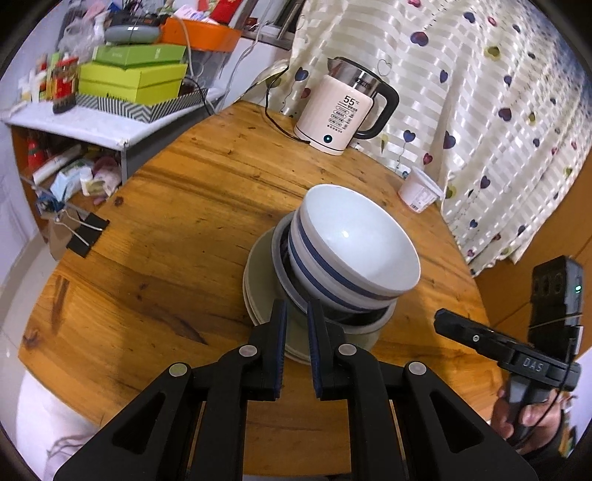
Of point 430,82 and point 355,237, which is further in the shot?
point 430,82

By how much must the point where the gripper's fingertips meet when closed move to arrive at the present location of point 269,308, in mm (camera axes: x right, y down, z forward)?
(-19, 11, 39)

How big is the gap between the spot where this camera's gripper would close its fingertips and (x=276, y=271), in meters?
0.035

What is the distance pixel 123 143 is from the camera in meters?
0.262

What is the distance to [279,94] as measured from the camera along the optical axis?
0.593m

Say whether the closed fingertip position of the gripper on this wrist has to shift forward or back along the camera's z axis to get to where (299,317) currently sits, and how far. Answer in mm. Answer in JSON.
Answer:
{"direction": "forward", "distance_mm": 31}

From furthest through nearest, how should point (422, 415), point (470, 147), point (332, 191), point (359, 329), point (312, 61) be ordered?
point (470, 147) > point (312, 61) > point (332, 191) > point (359, 329) > point (422, 415)

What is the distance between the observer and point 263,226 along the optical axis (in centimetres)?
27.1

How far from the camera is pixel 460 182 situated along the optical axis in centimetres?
69.0

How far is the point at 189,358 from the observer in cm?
14.8

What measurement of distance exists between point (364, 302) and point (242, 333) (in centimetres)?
10.5

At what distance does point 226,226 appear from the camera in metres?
0.246

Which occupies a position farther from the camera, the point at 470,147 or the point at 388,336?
the point at 470,147

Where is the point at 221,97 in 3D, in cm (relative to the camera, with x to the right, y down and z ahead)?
(-23.1, -48.0, 58.0)

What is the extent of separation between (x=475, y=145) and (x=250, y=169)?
2.418 feet

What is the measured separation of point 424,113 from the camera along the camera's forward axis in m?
0.576

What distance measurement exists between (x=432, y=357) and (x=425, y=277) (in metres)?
0.158

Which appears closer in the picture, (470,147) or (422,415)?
(422,415)

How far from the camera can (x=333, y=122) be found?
460 mm

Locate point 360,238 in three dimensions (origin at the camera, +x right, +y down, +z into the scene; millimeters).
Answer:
(59, -9, 198)

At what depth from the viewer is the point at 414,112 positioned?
0.582 metres

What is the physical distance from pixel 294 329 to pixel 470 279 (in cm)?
56.2

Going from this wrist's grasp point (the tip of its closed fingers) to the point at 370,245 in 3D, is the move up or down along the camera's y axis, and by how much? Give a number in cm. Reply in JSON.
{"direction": "up", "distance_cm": 3.7}

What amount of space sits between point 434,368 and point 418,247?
0.254m

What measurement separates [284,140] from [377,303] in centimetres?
42.8

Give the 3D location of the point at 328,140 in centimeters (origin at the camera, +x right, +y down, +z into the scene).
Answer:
(8.0, -25.5, 49.4)

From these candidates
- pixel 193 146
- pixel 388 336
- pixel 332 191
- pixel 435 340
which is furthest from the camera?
pixel 193 146
